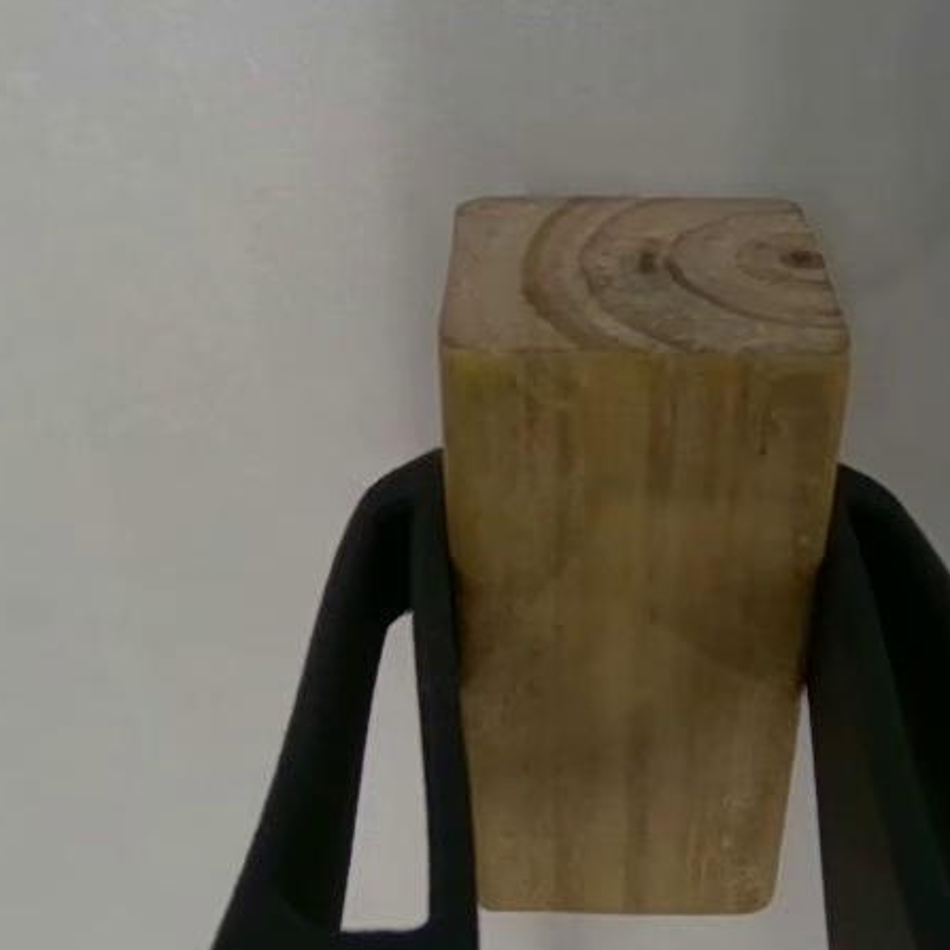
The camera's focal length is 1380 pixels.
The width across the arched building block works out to 2.8 cm.
